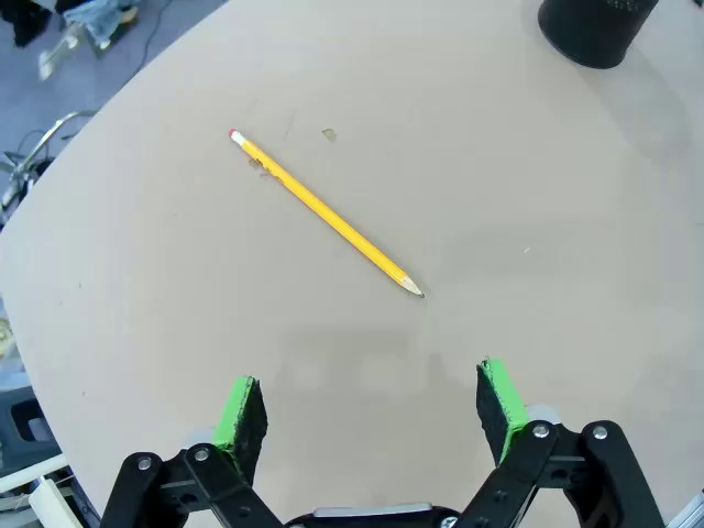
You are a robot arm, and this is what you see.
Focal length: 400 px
How far from the camera would you say the pencil at (x=325, y=212) is? Roughly is fine.
0.26 meters.
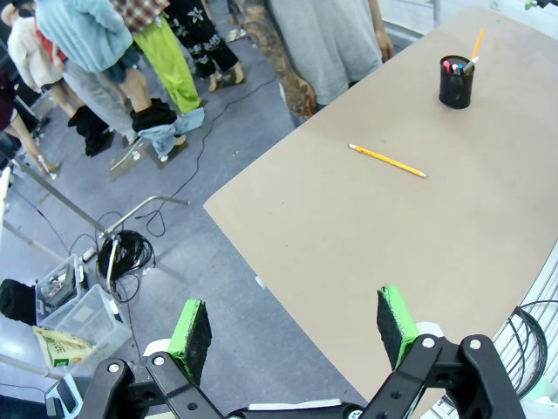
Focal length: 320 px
How far from the camera would you say the holder at (x=455, y=83) is? Roughly is fine.
0.56 meters.
